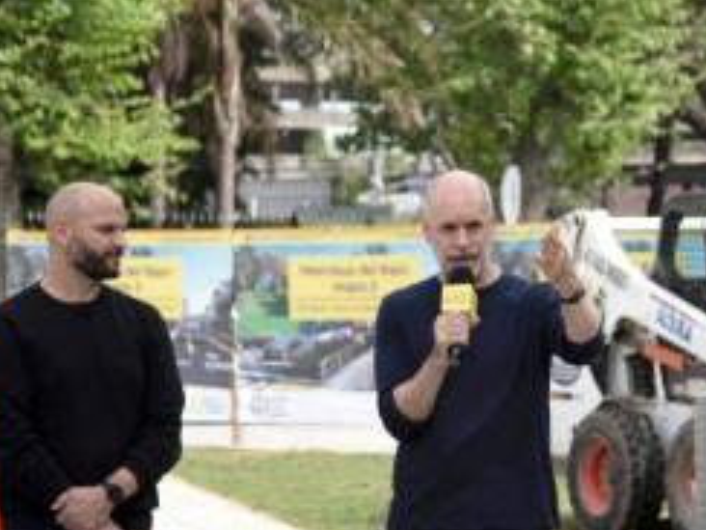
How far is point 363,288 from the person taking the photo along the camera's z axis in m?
32.2

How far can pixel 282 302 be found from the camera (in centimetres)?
3232

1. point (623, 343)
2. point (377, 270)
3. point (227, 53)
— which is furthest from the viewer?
point (227, 53)

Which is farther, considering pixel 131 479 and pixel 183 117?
pixel 183 117

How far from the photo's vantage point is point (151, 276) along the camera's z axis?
3258 centimetres

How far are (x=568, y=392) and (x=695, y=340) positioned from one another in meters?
6.56

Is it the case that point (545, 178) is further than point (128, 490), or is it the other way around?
point (545, 178)

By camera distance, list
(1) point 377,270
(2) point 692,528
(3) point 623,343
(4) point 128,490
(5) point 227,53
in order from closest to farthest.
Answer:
(4) point 128,490 → (2) point 692,528 → (3) point 623,343 → (1) point 377,270 → (5) point 227,53

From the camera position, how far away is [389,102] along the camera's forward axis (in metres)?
59.8

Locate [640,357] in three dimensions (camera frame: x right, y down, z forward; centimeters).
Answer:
(206, 66, 2125)

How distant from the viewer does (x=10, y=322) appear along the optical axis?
25.2 ft

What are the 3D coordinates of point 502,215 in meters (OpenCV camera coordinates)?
(2.45, -0.81, 48.90)

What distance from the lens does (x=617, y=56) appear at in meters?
56.4

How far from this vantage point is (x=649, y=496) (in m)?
19.3

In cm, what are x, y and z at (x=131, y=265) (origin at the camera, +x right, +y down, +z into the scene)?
(-240, 0, 3250)

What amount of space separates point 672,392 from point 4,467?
13.7 metres

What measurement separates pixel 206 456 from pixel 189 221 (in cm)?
3838

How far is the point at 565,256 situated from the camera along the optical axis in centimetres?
734

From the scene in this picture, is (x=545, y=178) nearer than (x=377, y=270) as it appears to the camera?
No

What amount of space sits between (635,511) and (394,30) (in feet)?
134

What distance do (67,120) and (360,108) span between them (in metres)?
17.3

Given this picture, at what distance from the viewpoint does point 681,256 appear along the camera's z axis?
2116 centimetres

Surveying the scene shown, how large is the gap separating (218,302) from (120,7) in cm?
1514
